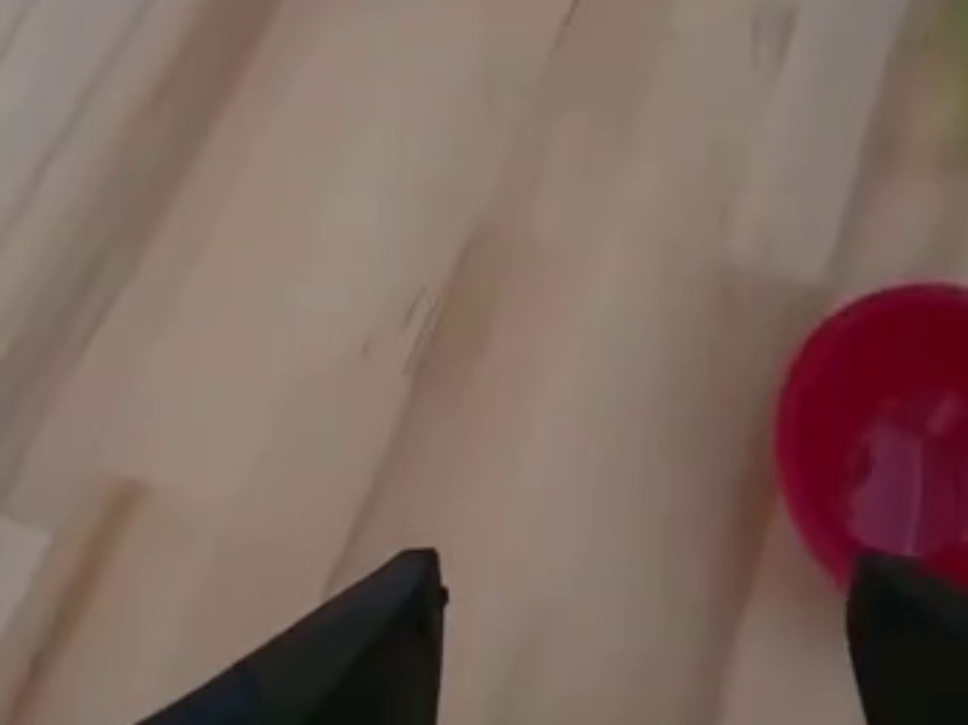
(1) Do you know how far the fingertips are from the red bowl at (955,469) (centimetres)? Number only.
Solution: 25.8
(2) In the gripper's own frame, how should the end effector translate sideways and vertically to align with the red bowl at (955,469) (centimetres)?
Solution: 12.7 to the right / 6.8 down
